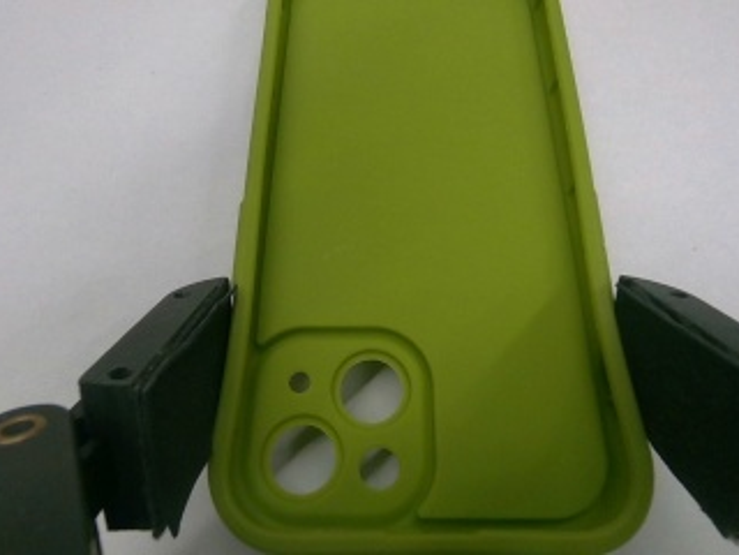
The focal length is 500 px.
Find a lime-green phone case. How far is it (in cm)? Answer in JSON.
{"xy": [423, 267], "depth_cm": 9.7}
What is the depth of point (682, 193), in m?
0.125
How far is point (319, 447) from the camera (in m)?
0.092
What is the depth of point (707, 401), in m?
0.067
